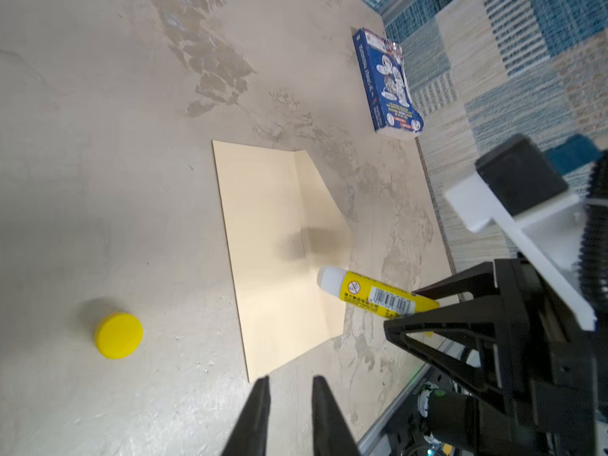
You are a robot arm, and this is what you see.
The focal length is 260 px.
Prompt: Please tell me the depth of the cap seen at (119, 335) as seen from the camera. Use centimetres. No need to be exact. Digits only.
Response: 16

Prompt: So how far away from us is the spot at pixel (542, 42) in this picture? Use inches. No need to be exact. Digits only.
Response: 19

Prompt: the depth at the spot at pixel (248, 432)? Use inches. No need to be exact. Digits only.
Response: 3

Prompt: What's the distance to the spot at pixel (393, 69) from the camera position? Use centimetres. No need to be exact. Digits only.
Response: 54

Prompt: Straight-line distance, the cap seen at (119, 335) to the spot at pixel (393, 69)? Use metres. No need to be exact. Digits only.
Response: 0.62

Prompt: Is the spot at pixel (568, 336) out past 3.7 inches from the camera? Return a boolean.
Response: True

